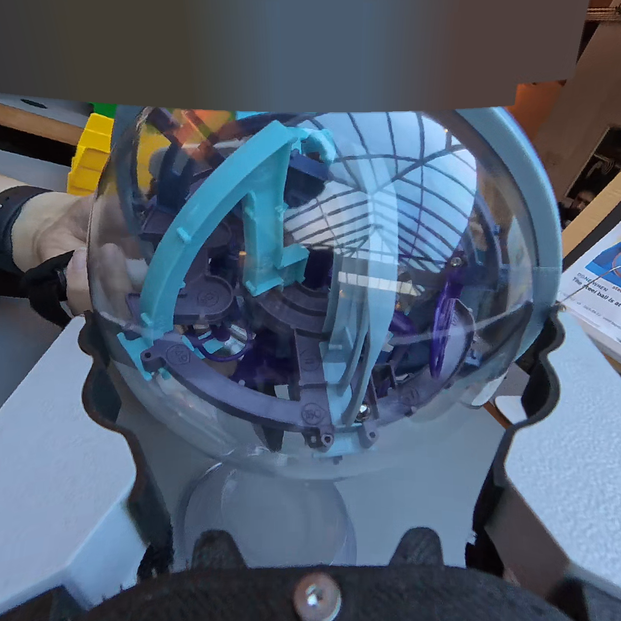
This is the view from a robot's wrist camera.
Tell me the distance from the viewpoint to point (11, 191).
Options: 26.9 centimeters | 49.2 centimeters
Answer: 26.9 centimeters
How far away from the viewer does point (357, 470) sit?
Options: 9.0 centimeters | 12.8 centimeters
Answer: 12.8 centimeters
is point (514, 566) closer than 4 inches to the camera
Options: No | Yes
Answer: Yes
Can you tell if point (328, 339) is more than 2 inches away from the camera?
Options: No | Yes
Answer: Yes
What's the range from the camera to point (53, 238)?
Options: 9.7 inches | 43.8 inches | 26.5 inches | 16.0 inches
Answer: 9.7 inches
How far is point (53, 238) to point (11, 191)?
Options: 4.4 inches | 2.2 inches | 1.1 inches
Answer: 2.2 inches
